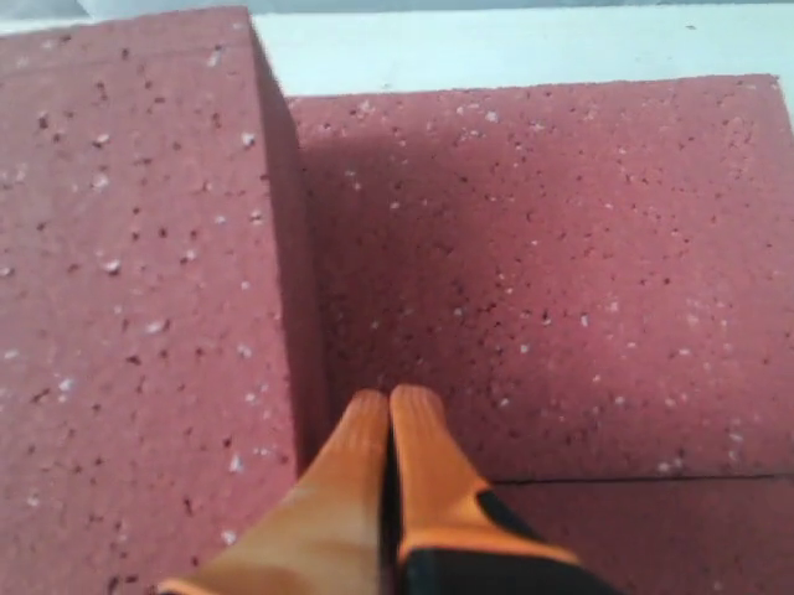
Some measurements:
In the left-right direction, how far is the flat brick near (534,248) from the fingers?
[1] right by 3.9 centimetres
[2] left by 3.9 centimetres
1
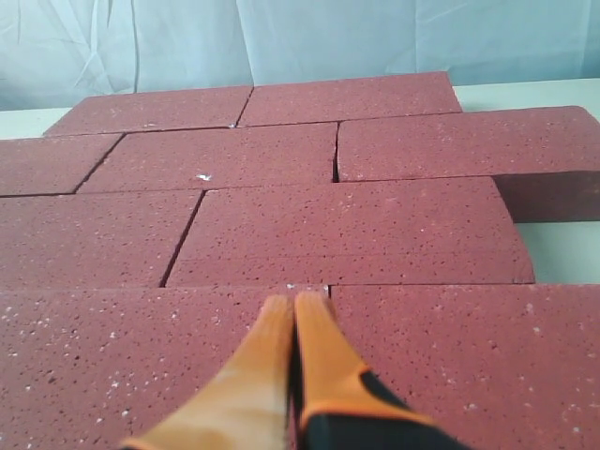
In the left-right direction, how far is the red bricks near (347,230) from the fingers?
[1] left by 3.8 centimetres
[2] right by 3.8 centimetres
2
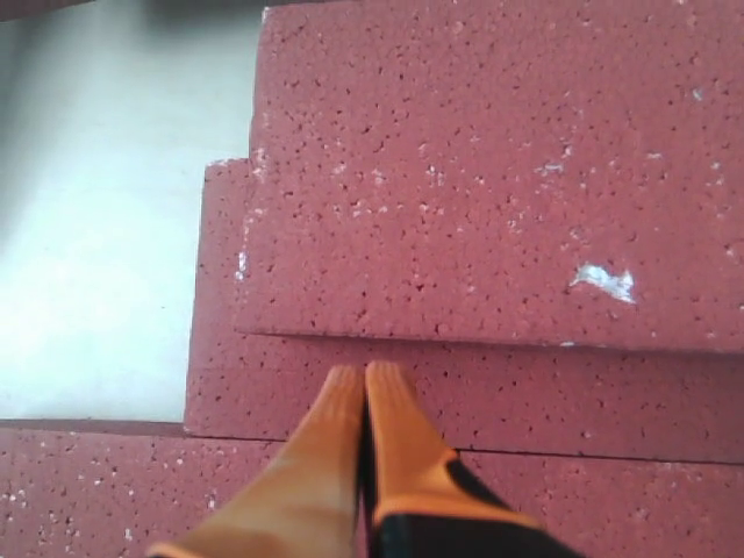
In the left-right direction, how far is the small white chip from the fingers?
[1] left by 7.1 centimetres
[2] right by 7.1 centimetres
2
